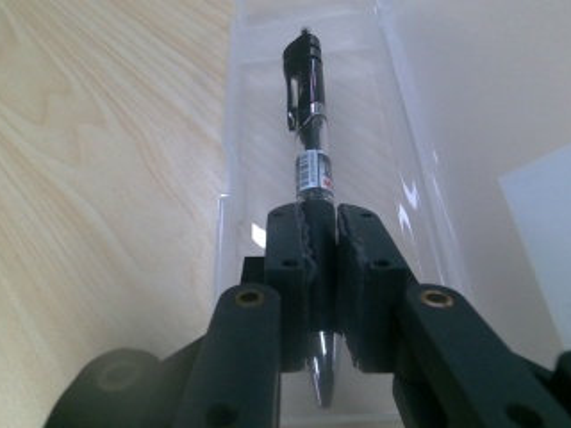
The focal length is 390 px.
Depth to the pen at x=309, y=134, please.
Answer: 12.9 cm.
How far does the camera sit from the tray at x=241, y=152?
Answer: 17.6 cm.
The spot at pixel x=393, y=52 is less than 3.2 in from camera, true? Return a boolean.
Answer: False
